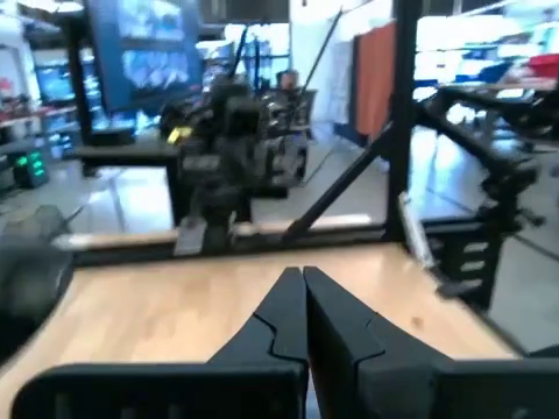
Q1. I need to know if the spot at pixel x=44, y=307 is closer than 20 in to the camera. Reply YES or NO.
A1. YES

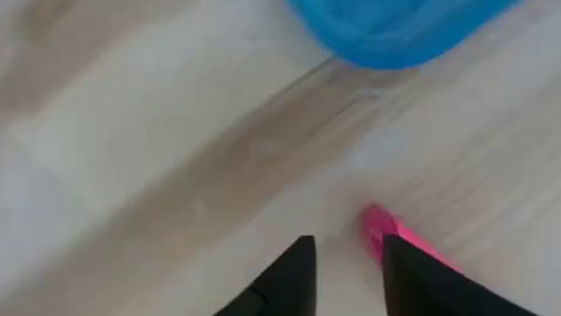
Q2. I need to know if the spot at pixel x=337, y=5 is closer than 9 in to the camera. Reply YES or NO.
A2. YES

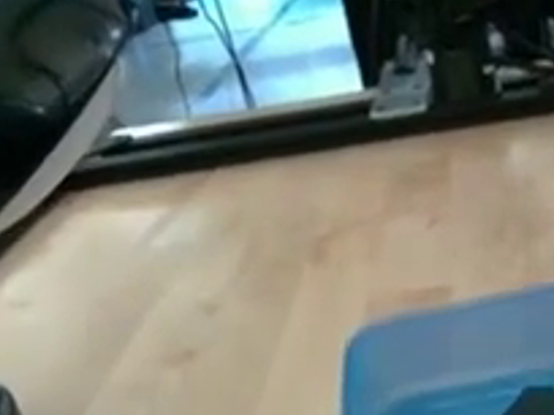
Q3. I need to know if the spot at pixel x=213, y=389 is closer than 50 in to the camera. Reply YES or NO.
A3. YES

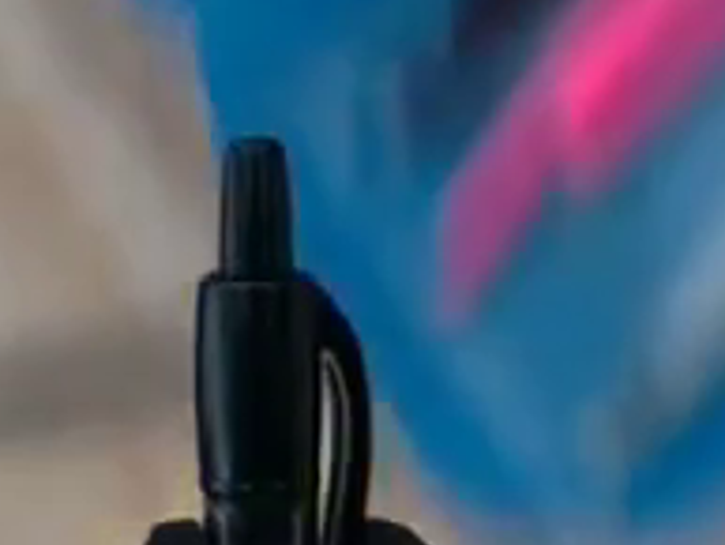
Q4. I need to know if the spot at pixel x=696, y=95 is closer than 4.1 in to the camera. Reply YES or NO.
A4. NO

